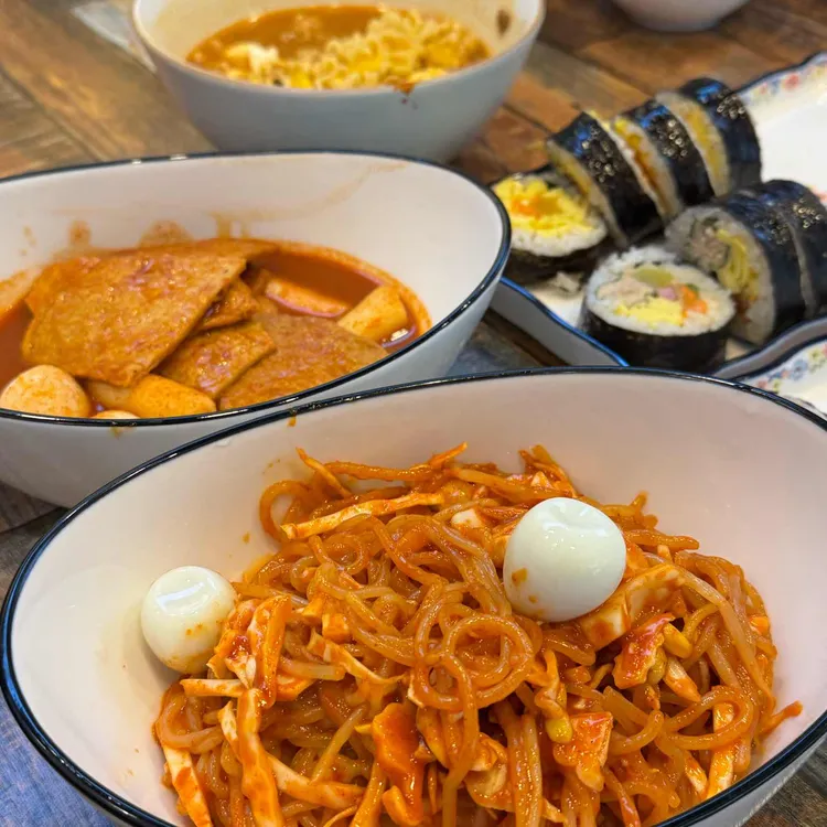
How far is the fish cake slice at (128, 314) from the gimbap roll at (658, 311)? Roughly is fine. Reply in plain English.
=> Straight line: 16 centimeters.
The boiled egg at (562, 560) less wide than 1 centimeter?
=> No.
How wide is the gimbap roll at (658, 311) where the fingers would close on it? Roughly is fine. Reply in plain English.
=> About 5 centimeters across.
